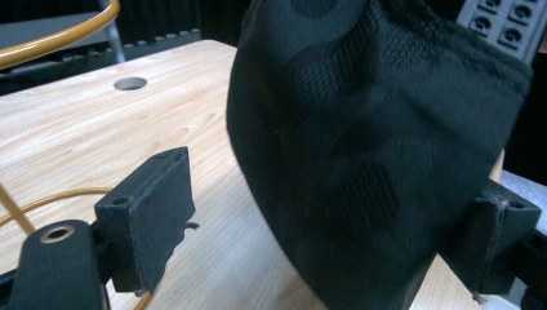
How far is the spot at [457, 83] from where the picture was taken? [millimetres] Roughly 79 millimeters from the viewpoint.
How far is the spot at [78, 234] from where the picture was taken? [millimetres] Roughly 63 millimeters from the viewpoint.
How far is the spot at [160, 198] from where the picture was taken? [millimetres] Roughly 80 millimeters from the viewpoint.
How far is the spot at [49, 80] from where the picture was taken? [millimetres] Roughly 1692 millimeters from the viewpoint.
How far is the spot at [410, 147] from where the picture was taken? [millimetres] Roughly 80 millimeters from the viewpoint.
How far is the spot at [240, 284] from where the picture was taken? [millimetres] Roughly 212 millimeters from the viewpoint.
